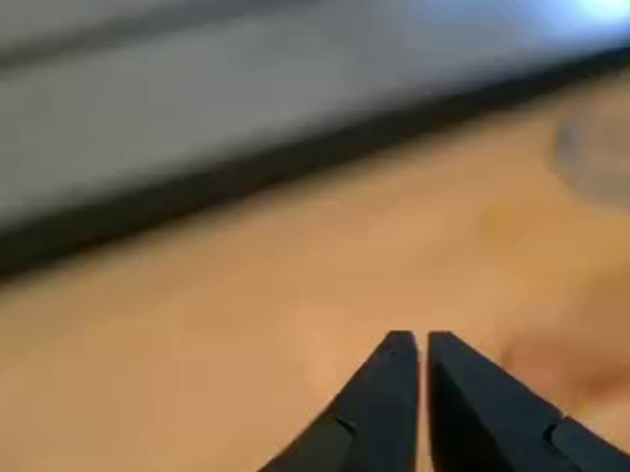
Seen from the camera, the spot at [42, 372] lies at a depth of 9.4 inches.
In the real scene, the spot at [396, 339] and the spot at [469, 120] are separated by 9.8 inches, point to point.
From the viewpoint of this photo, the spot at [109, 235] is 10.8 inches away.
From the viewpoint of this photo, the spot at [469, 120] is 12.9 inches away.
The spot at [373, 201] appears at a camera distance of 11.6 inches.
